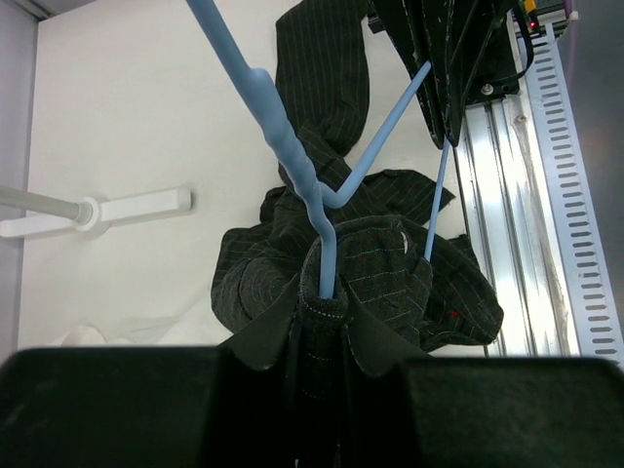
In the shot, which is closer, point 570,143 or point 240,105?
point 570,143

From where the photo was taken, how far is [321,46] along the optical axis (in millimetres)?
524

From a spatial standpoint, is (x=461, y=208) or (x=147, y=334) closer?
(x=461, y=208)

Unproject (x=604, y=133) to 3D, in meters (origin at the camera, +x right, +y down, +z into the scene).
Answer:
(0.314, -0.111, 0.410)

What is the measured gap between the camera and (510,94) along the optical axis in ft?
1.461

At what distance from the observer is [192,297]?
527mm

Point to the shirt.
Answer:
(399,278)

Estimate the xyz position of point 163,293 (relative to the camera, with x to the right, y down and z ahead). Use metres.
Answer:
(-0.221, 0.085, 0.545)

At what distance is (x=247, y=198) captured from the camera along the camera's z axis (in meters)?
0.530

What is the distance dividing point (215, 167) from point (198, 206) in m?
0.062

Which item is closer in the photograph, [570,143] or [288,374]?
[288,374]

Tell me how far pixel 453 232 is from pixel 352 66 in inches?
10.03

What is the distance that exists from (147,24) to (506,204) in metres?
0.636

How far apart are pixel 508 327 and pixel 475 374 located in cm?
43.1

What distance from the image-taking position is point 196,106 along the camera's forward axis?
583 millimetres

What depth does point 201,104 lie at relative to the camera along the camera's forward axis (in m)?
0.581

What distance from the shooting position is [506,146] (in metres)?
0.439

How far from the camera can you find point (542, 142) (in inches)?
16.83
